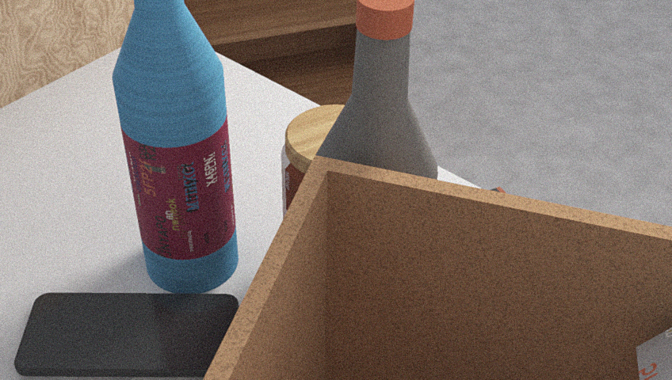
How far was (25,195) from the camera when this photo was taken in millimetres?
779

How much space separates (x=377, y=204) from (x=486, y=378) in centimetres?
14.8

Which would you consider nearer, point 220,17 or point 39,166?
point 39,166

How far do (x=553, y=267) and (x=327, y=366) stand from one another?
7.24 inches

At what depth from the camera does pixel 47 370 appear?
0.626 m

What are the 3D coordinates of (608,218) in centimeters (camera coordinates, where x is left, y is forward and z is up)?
(-13.9, 44.5, -1.4)

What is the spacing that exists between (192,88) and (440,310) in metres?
0.218

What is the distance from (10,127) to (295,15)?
3.006 feet

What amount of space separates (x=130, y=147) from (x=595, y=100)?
6.067 ft

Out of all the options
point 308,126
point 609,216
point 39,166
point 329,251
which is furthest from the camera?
point 39,166

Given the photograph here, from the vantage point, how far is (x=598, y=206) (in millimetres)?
1946

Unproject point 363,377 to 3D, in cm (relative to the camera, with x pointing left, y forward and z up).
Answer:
(-1.8, 57.8, -12.5)

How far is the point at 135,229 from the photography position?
2.457 ft

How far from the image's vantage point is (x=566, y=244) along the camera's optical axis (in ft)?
1.491

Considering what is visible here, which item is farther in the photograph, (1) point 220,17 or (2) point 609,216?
(1) point 220,17

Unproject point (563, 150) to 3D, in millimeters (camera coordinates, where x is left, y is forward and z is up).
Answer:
(-547, 2094, 95)

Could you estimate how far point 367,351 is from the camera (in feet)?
1.834

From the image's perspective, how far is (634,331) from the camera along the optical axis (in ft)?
1.577

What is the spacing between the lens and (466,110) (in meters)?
2.211

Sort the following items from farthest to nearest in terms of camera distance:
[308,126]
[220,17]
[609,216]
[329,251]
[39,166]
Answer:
[220,17], [39,166], [308,126], [329,251], [609,216]

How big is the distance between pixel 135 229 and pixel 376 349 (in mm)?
285

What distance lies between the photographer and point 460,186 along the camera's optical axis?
461mm

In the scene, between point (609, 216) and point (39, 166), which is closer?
point (609, 216)
